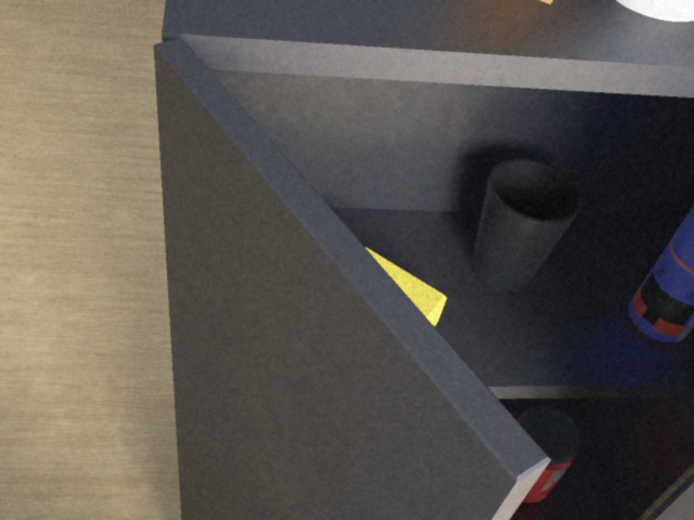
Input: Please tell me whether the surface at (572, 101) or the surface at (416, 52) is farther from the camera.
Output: surface at (572, 101)
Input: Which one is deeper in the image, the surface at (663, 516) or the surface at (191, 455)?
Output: surface at (191, 455)
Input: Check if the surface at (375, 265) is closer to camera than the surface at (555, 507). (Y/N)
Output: Y
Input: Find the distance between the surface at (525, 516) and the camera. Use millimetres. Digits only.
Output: 835
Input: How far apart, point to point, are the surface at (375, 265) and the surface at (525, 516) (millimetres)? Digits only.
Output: 669
